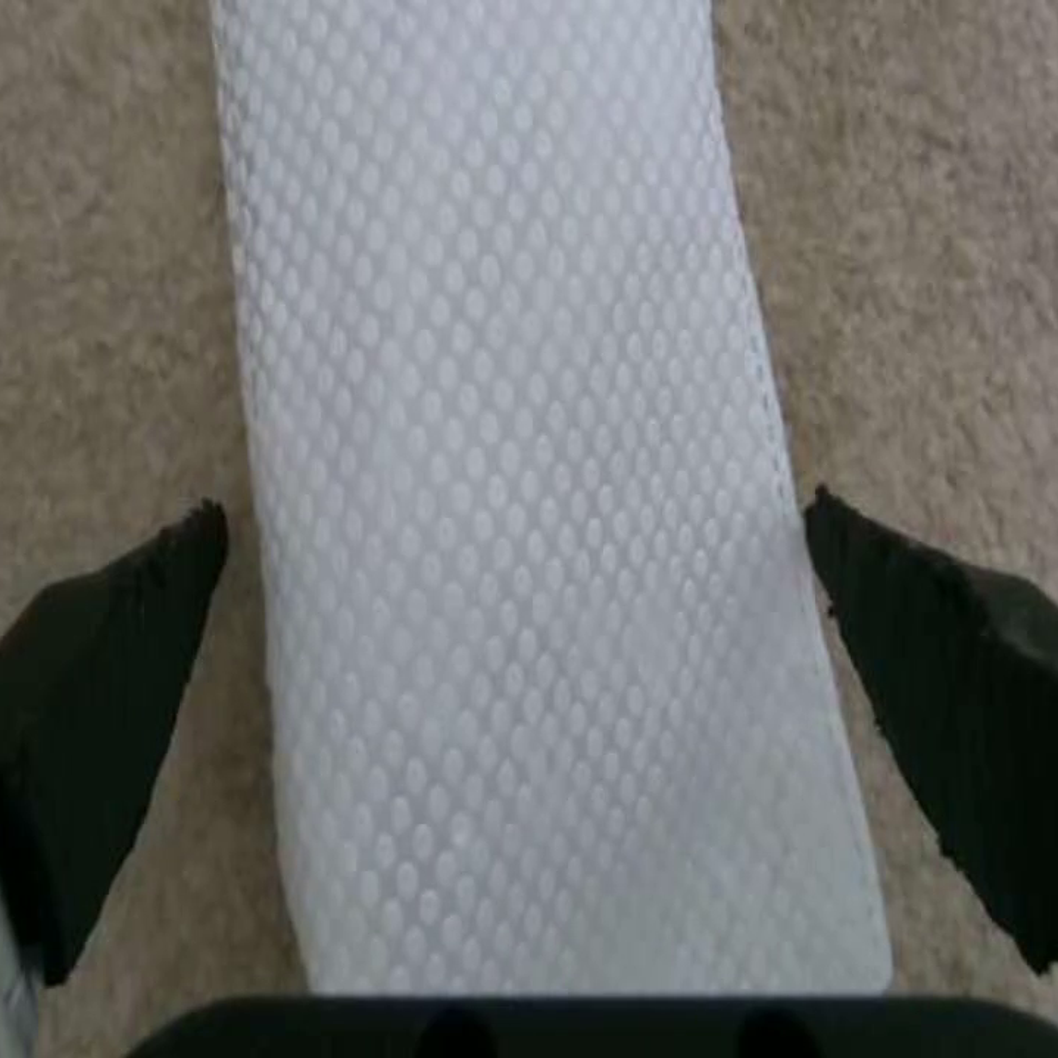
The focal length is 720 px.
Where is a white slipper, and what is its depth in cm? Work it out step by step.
Pixel: (523, 486)
Endpoints: (258, 519), (790, 475)
Size in pixels = √((790 - 258)² + (519 - 475)²) = 534 px
Actual size ≈ 10.1 cm
Distance = focal length · actual size / size in pixels = 720 · 10.1 / 534 = 13.6 cm
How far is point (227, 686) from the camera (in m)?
0.127
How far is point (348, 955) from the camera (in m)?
0.116
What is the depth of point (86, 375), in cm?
12.2
